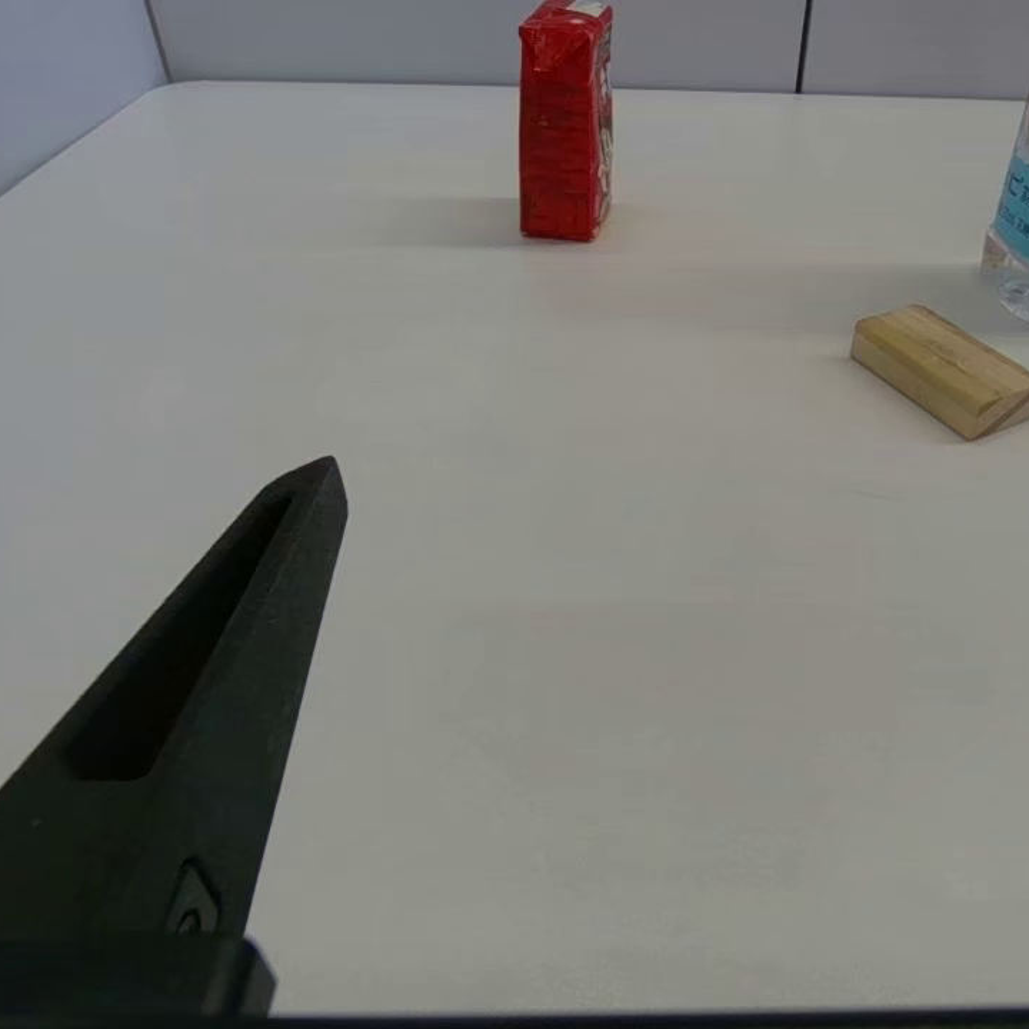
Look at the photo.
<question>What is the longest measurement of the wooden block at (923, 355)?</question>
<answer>0.065 m</answer>
